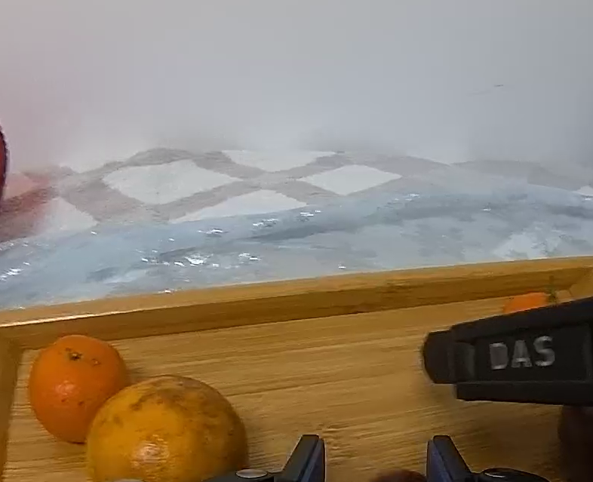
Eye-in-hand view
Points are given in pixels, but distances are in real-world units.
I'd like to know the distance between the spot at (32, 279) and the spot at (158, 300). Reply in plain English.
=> The distance is about 9.6 centimeters.
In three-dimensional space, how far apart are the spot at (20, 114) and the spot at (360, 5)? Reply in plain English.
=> Straight line: 34.8 centimeters.
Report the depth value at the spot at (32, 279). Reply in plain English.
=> About 29.9 centimeters.
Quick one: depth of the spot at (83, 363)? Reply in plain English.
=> Depth: 19.6 centimeters.
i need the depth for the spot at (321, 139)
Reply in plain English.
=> Looks like 57.6 centimeters.
